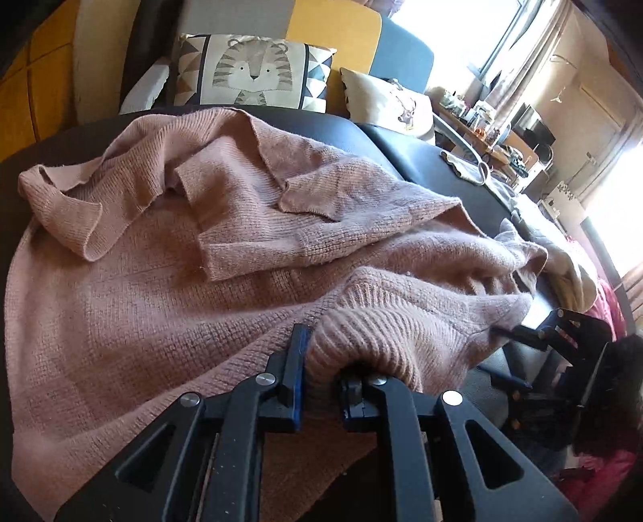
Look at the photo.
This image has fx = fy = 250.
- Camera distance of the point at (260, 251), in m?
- 0.166 m
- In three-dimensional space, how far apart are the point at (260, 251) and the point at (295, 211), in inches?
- 2.5 in
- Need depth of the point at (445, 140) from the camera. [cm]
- 101.8 cm
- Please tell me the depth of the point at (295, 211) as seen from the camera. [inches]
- 8.4 in
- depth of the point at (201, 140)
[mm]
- 197 mm
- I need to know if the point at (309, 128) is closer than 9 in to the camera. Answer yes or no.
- no
